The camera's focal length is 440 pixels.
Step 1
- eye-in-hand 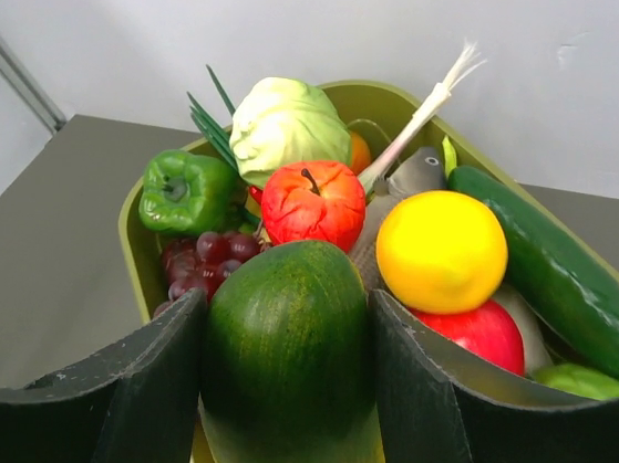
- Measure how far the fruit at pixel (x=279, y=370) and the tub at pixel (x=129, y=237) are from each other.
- 27.2cm
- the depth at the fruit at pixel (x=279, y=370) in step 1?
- 11.3cm
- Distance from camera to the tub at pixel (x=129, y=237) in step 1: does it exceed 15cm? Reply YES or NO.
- YES
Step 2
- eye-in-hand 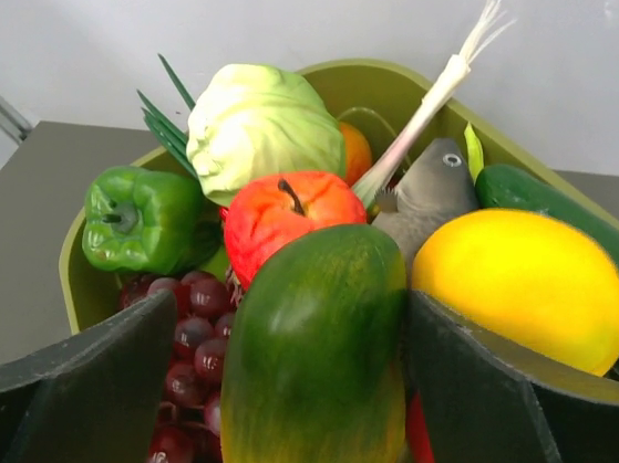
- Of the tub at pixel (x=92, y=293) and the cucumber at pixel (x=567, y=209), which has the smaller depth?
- the cucumber
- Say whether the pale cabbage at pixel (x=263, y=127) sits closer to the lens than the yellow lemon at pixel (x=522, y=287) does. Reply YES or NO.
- NO
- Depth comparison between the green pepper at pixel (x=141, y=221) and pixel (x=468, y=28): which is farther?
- pixel (x=468, y=28)
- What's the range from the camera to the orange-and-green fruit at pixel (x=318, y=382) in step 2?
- 12.2cm
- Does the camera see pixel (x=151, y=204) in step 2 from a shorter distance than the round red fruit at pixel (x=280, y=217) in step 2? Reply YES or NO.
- NO
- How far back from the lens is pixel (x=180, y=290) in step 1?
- 27.8cm
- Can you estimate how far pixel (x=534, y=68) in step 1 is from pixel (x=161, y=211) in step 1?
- 35.7cm
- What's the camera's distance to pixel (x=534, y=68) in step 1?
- 40.3cm
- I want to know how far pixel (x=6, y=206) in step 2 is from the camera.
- 58.2cm
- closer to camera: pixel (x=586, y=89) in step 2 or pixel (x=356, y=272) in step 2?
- pixel (x=356, y=272) in step 2
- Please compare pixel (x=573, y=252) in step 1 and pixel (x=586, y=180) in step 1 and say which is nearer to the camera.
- pixel (x=573, y=252) in step 1
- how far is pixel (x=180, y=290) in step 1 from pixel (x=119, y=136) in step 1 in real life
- 51.1cm
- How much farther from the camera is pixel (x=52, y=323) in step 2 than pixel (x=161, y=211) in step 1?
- 11.4cm
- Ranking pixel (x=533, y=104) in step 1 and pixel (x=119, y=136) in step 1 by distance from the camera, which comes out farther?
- pixel (x=119, y=136) in step 1
